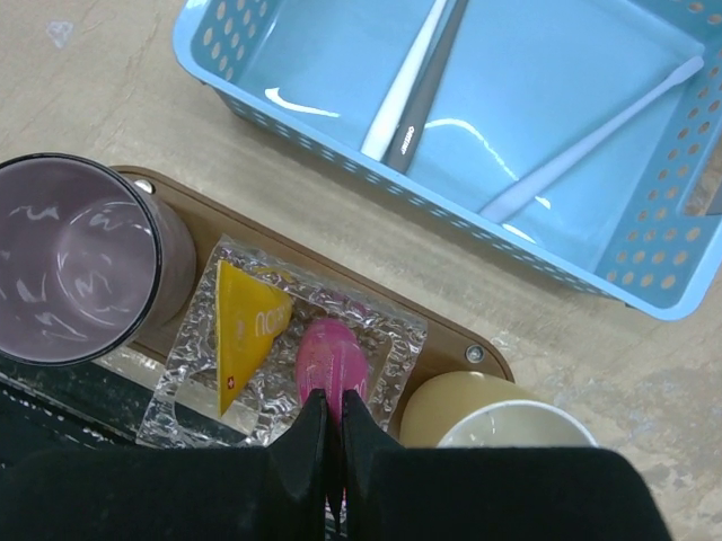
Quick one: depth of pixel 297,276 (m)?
0.215 m

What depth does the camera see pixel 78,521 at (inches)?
1.2 in

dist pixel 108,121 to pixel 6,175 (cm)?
12.4 cm

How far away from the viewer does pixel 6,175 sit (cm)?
19.6 cm

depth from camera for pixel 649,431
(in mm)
346 mm

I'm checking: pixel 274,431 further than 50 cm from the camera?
no

